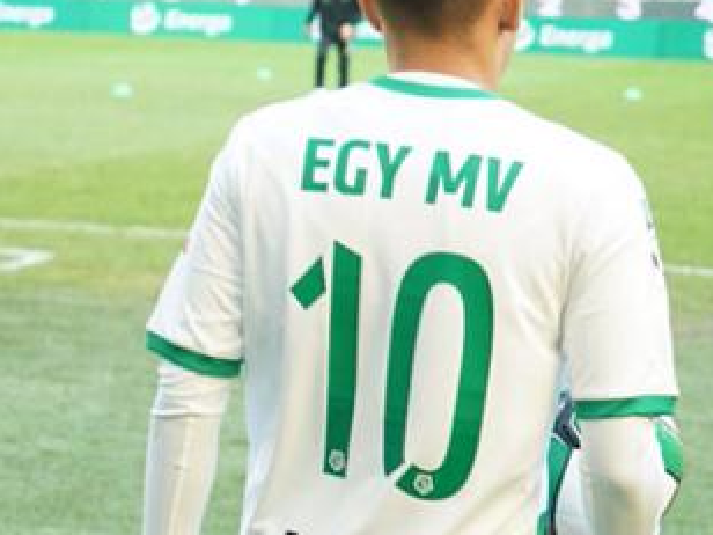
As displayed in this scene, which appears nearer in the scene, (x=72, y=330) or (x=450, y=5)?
(x=450, y=5)

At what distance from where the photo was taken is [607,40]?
131 feet

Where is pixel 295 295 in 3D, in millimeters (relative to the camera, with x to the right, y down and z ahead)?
(-87, 39, 3144)

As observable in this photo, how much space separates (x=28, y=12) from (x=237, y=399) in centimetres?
3333

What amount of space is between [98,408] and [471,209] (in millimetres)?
6470

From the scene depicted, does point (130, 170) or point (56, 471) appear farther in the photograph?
point (130, 170)

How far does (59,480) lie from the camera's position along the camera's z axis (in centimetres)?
814

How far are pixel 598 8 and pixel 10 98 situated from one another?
17206 millimetres

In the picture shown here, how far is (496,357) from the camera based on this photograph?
10.1 feet

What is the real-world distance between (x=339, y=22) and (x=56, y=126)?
7.51 m

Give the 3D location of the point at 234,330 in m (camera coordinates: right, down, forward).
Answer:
(-0.18, 0.09, 3.27)

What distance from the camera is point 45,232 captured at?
14673 mm

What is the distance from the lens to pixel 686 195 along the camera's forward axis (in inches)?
728

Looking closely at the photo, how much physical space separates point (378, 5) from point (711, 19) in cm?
3687

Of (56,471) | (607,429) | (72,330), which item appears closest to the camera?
(607,429)

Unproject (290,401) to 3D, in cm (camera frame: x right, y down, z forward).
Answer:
(-9, 19, 318)

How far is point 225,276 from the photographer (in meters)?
3.24

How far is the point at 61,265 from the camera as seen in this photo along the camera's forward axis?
13302 mm

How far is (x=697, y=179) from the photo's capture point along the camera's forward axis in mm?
19803

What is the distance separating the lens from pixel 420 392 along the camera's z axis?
310cm

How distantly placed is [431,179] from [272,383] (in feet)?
1.32

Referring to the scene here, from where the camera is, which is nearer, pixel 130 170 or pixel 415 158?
pixel 415 158

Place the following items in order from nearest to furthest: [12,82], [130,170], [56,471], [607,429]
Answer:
[607,429] → [56,471] → [130,170] → [12,82]
